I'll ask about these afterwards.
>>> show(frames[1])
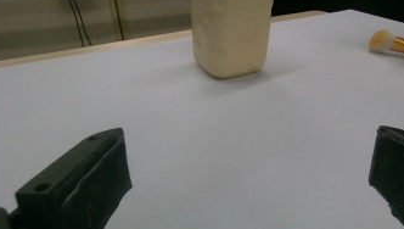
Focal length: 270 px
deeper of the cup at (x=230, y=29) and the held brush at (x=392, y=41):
held brush
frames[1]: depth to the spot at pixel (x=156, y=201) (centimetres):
18.5
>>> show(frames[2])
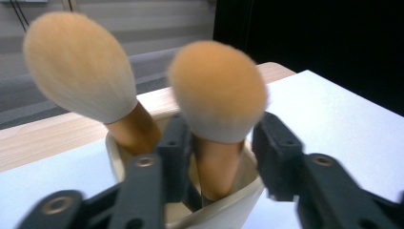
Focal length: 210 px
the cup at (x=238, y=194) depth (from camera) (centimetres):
10.6
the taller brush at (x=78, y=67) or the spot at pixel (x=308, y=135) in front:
taller brush at (x=78, y=67)
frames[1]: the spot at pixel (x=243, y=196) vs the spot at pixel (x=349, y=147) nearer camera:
spot at pixel (x=243, y=196)
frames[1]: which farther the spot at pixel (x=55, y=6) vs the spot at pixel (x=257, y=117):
spot at pixel (x=55, y=6)
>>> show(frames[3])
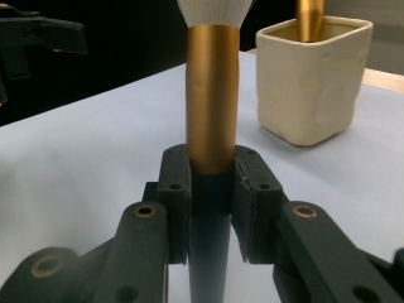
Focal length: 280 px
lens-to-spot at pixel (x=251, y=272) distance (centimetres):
19.1
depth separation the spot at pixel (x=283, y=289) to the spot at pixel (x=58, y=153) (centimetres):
28.0
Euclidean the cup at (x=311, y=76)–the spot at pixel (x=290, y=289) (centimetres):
21.5
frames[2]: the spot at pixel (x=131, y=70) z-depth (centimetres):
10.5
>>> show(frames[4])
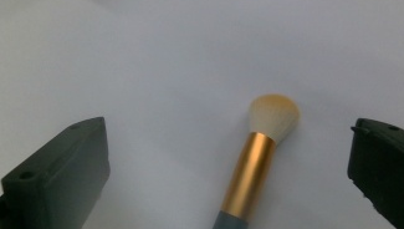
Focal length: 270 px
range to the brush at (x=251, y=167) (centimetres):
14.6
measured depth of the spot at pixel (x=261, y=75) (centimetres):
19.2
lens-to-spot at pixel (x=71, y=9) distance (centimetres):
23.5
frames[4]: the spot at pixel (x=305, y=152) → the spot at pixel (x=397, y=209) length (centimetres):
9.1
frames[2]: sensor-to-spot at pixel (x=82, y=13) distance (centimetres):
108.6
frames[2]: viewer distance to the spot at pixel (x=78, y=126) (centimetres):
29.6
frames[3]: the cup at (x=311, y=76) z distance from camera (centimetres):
24.1
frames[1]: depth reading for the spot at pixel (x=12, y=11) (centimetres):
119.5
